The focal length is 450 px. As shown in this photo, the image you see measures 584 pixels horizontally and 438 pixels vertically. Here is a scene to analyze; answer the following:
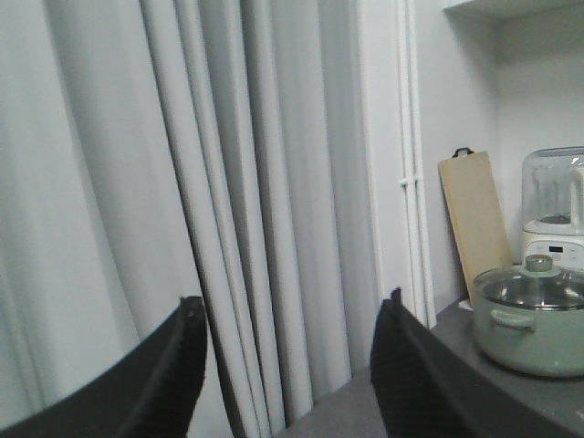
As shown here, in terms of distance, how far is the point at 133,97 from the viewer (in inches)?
23.16

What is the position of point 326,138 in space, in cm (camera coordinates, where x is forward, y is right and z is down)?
(83.5, 6.2, -11.7)

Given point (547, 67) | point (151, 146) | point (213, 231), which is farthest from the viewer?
point (547, 67)

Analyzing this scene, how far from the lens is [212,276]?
0.671 meters

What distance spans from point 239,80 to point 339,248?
39.2 centimetres

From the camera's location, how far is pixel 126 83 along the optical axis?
0.582 metres

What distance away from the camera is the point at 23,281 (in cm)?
51.2

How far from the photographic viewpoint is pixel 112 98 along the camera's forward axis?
1.893ft

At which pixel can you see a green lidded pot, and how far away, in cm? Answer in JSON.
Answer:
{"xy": [534, 319], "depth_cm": 76.8}

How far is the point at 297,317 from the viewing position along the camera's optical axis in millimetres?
795

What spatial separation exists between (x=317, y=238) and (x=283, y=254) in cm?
10.0

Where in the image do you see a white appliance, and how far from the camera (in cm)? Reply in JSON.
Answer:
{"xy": [556, 214], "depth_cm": 118.0}

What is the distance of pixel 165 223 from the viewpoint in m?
0.628

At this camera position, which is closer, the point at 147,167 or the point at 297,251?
the point at 147,167

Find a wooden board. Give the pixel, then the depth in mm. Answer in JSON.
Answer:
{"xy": [474, 214], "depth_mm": 1191}

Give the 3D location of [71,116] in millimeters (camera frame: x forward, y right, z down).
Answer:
(522, -254, -97)

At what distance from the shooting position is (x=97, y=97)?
0.568m

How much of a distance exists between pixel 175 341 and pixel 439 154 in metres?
1.114

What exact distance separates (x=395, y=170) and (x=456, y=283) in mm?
408

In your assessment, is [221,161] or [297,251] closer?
[221,161]
